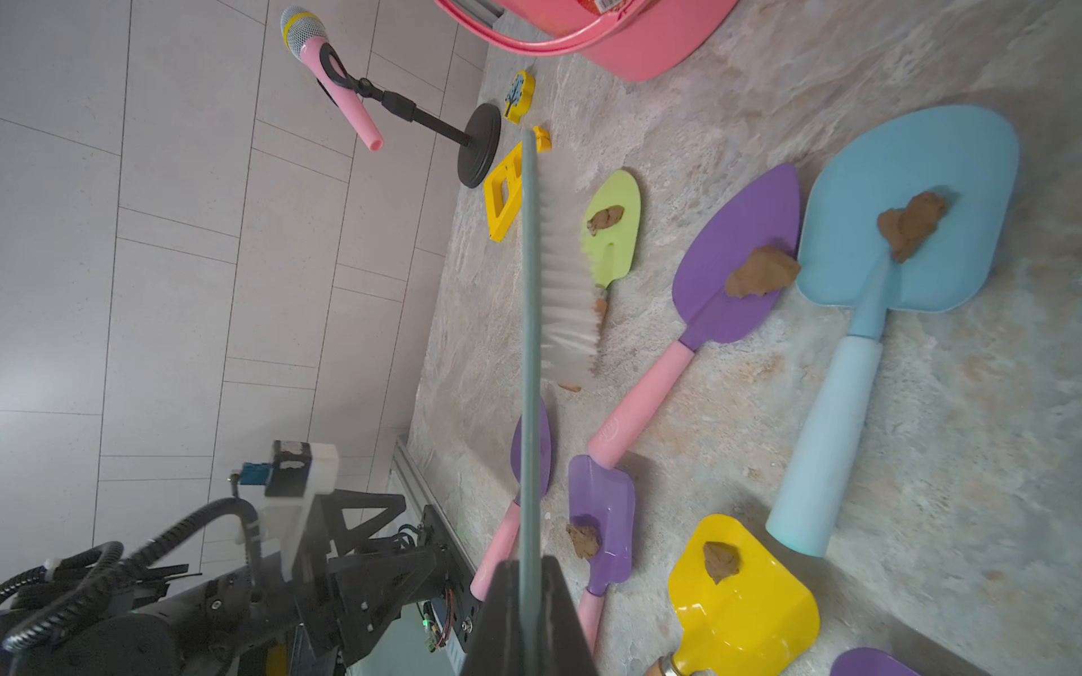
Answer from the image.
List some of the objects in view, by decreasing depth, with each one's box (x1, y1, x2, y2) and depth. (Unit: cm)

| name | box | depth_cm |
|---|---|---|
| microphone stand | [320, 43, 501, 188] | 59.4 |
| small yellow toy | [483, 126, 551, 242] | 53.5 |
| small yellow toy | [504, 70, 535, 124] | 50.1 |
| pink microphone | [281, 6, 383, 151] | 46.7 |
| purple shovel | [470, 404, 552, 601] | 41.6 |
| brown clay lump | [587, 205, 624, 236] | 35.0 |
| brown clay lump | [566, 524, 600, 559] | 31.7 |
| purple shovel | [568, 455, 635, 652] | 31.1 |
| pink bucket | [436, 0, 737, 82] | 28.7 |
| purple shovel | [588, 164, 800, 469] | 23.2 |
| brown clay lump | [725, 245, 801, 298] | 22.1 |
| brown clay lump | [703, 542, 741, 585] | 22.1 |
| small yellow toy | [668, 515, 820, 676] | 21.1 |
| brown clay lump | [877, 192, 947, 263] | 18.1 |
| light blue shovel | [766, 105, 1019, 557] | 16.8 |

